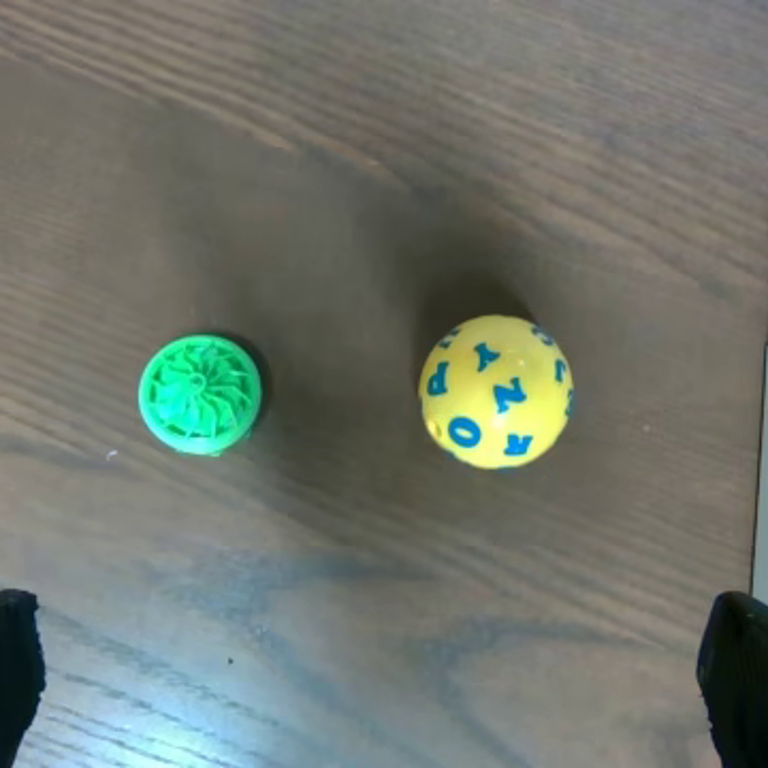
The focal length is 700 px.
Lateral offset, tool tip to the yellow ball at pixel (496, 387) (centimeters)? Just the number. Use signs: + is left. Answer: -5.2
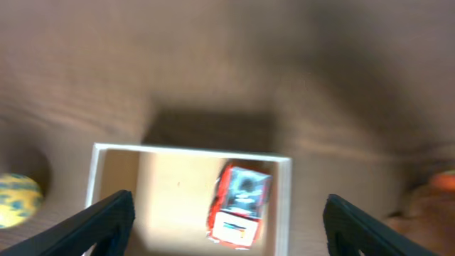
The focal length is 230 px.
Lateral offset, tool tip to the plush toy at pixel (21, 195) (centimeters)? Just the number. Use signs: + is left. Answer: 25.3
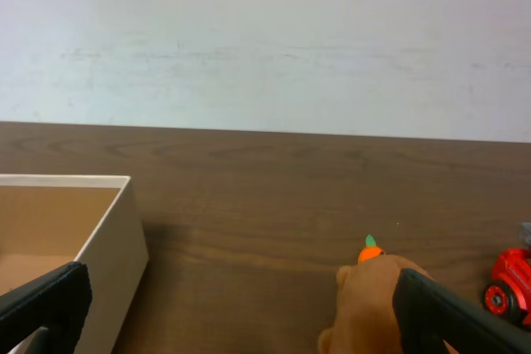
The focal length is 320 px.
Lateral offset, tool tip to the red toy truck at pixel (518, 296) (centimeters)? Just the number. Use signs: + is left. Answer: -21.7
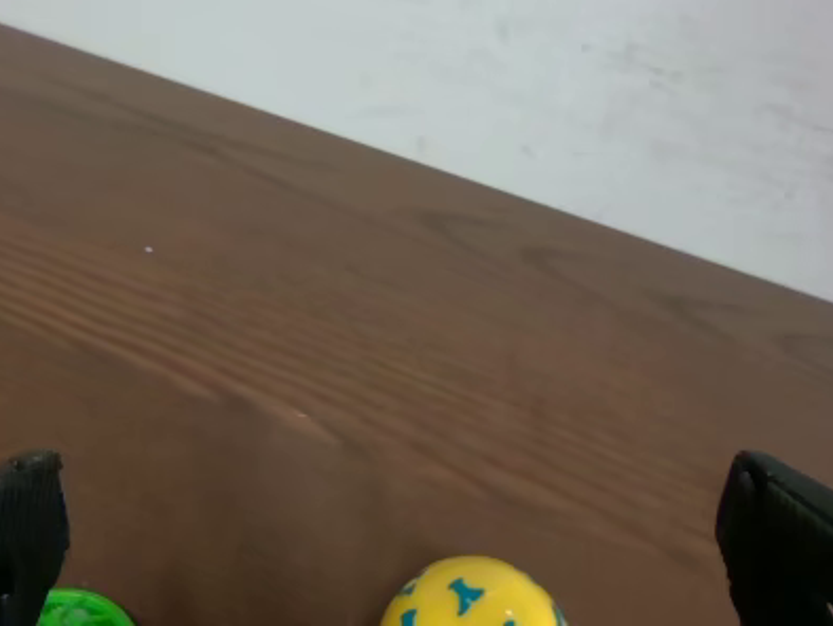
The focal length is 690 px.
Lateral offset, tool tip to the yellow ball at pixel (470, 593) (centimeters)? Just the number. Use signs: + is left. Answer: -2.7
